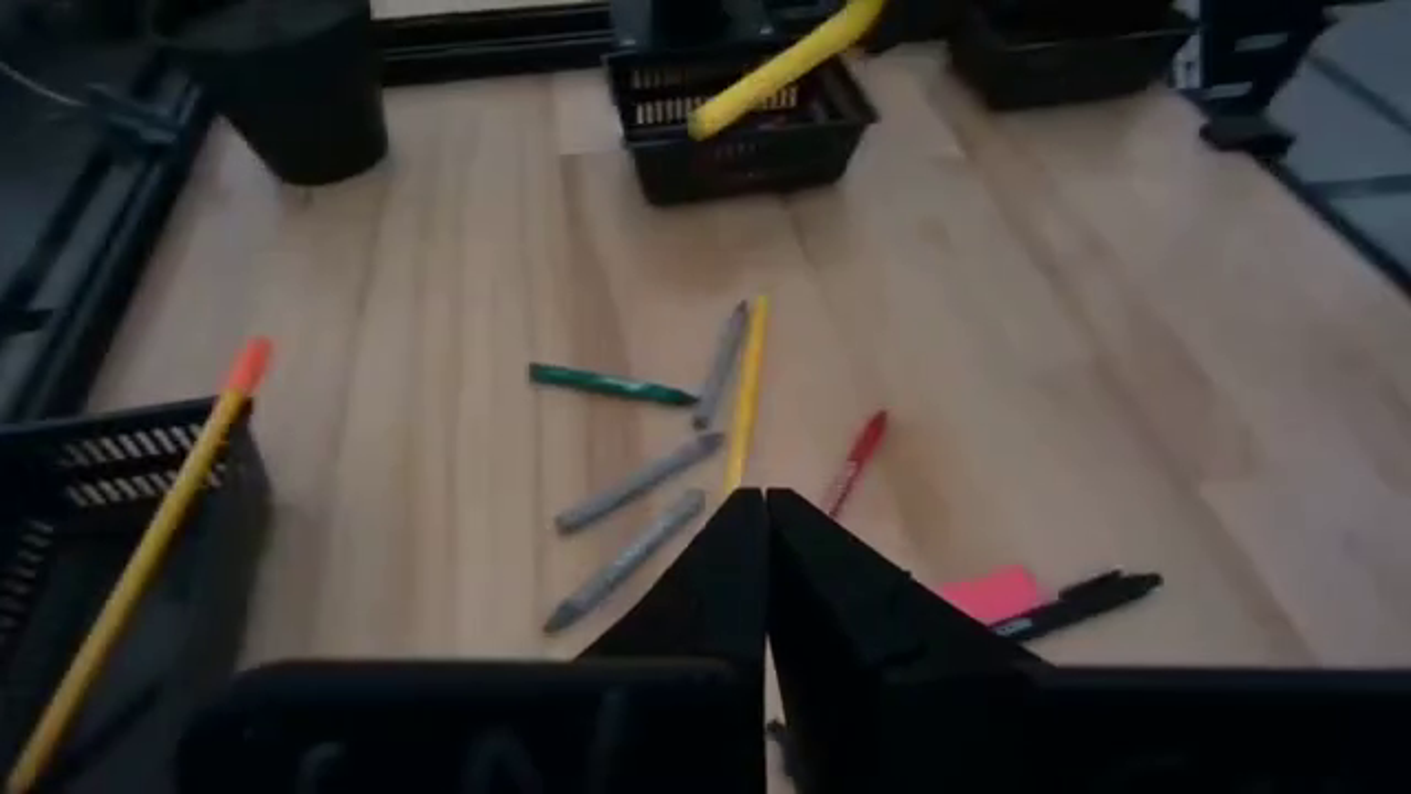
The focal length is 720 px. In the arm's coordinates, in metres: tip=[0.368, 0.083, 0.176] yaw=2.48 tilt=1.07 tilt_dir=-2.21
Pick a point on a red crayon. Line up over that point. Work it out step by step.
Red crayon: pixel (856, 457)
Spot straight below the gripper: below the picture
Offset right in the picture ≈ 0.049 m
Offset up in the picture ≈ 0.146 m
Picture right, in the arm's axes = (cos(yaw), sin(yaw)) = (cos(2.48), sin(2.48)) = (-0.789, 0.614)
Picture up, in the arm's axes = (-sin(yaw), cos(yaw)) = (-0.614, -0.789)
Move = offset right · picture right + offset up · picture up = 0.049 · (-0.789, 0.614) + 0.146 · (-0.614, -0.789) = (-0.128, -0.085) m
Goal = tip + move = (0.368, 0.083) + (-0.128, -0.085) = (0.240, -0.002) m
Distance to move = √((-0.128)² + (-0.085)²) = 0.154 m
Lined up to begin with (within 0.02 m)? 0.154 ≥ 0.02, so no
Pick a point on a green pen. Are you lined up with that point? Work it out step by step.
Green pen: pixel (611, 387)
Spot straight below the gripper: below the picture
Offset right in the picture ≈ -0.069 m
Offset up in the picture ≈ 0.186 m
Picture right, in the arm's axes = (cos(yaw), sin(yaw)) = (cos(2.48), sin(2.48)) = (-0.789, 0.614)
Picture up, in the arm's axes = (-sin(yaw), cos(yaw)) = (-0.614, -0.789)
Move = offset right · picture right + offset up · picture up = -0.069 · (-0.789, 0.614) + 0.186 · (-0.614, -0.789) = (-0.060, -0.189) m
Goal = tip + move = (0.368, 0.083) + (-0.060, -0.189) = (0.308, -0.106) m
Distance to move = √((-0.060)² + (-0.189)²) = 0.198 m
Lined up (within 0.02 m)? 0.198 ≥ 0.02, so no
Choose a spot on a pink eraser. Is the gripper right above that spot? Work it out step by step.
Pink eraser: pixel (988, 594)
Spot straight below the gripper: below the picture
Offset right in the picture ≈ 0.094 m
Offset up in the picture ≈ 0.076 m
Picture right, in the arm's axes = (cos(yaw), sin(yaw)) = (cos(2.48), sin(2.48)) = (-0.789, 0.614)
Picture up, in the arm's axes = (-sin(yaw), cos(yaw)) = (-0.614, -0.789)
Move = offset right · picture right + offset up · picture up = 0.094 · (-0.789, 0.614) + 0.076 · (-0.614, -0.789) = (-0.121, -0.002) m
Goal = tip + move = (0.368, 0.083) + (-0.121, -0.002) = (0.247, 0.081) m
Distance to move = √((-0.121)² + (-0.002)²) = 0.121 m
Lined up (within 0.02 m)? 0.121 ≥ 0.02, so no
